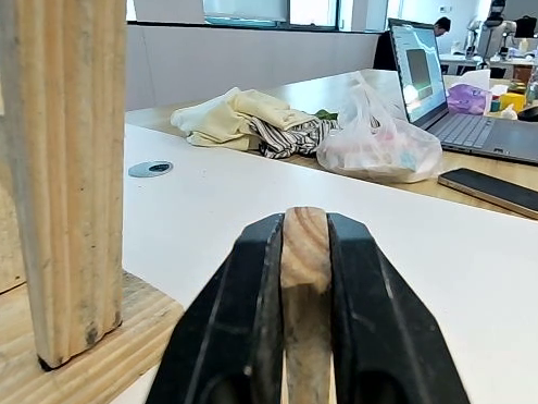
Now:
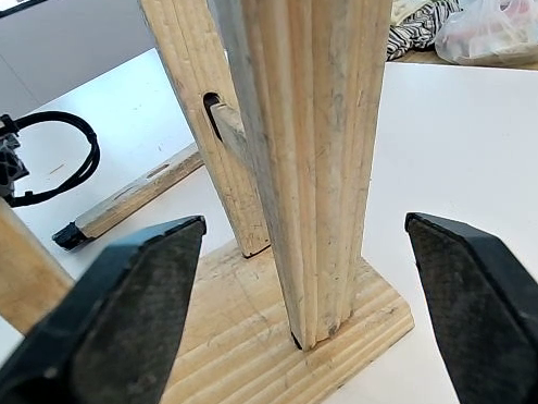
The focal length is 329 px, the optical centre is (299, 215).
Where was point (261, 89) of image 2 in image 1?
moved
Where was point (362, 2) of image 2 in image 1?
moved
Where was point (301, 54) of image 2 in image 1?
moved
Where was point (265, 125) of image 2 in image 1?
moved
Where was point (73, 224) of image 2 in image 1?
out of view
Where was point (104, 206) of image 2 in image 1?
out of view
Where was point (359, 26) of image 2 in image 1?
moved
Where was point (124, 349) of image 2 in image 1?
on the gripper
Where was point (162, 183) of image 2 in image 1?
out of view
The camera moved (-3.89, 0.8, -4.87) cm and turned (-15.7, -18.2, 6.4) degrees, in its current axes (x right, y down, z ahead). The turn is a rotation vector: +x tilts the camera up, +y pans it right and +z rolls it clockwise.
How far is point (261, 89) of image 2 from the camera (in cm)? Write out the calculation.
In image 1: it moved, so can't triangulate
Estimated depth ≈ 8.2 cm
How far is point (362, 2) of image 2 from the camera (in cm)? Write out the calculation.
In image 1: it moved, so can't triangulate
Estimated depth ≈ 7.4 cm
